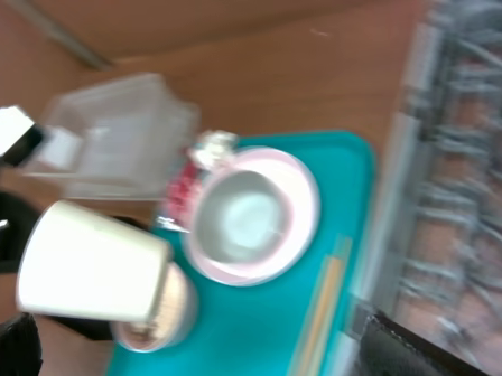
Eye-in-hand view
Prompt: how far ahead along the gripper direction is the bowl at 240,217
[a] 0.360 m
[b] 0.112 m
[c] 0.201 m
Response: a

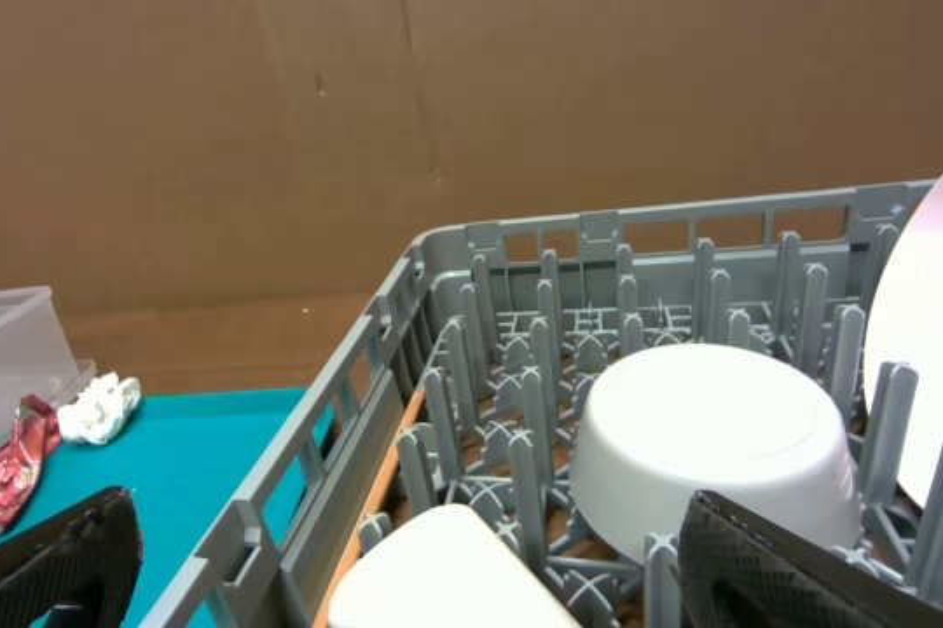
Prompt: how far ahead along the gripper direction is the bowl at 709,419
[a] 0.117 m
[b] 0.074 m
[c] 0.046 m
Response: a

